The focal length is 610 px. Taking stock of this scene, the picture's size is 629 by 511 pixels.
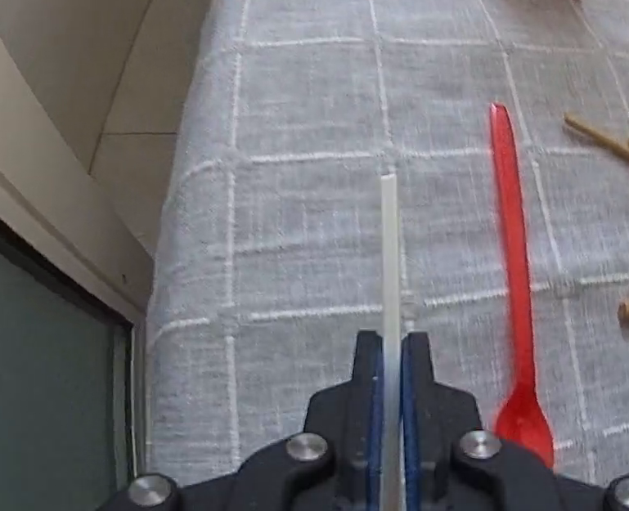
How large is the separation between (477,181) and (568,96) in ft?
0.272

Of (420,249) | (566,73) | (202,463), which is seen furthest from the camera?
(566,73)

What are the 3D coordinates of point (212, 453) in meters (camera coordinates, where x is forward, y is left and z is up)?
(0.184, 0.040, -0.074)

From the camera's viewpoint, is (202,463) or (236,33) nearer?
(202,463)

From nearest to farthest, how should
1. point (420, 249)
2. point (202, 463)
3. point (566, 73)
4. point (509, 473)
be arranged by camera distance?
point (509, 473) < point (202, 463) < point (420, 249) < point (566, 73)

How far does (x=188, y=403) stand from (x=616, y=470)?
0.580 ft

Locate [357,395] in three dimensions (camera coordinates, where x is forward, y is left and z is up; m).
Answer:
(0.087, -0.007, -0.024)

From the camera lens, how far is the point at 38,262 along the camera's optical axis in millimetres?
305

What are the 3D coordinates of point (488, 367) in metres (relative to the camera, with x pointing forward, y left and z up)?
(0.195, -0.068, -0.045)

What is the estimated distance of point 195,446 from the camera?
185 millimetres

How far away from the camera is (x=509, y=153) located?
22.9cm

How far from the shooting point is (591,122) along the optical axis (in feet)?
0.784

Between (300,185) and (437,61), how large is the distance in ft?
0.334

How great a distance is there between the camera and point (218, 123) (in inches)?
9.25

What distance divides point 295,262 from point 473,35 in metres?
0.162

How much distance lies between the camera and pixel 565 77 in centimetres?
25.0

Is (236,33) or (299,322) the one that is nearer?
(299,322)

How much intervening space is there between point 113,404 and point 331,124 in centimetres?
32.5

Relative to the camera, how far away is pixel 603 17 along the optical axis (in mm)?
272

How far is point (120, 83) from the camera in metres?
0.645

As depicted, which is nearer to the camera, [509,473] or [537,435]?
[509,473]

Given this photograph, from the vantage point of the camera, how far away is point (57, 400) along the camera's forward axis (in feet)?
1.082

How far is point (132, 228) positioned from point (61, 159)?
0.922ft
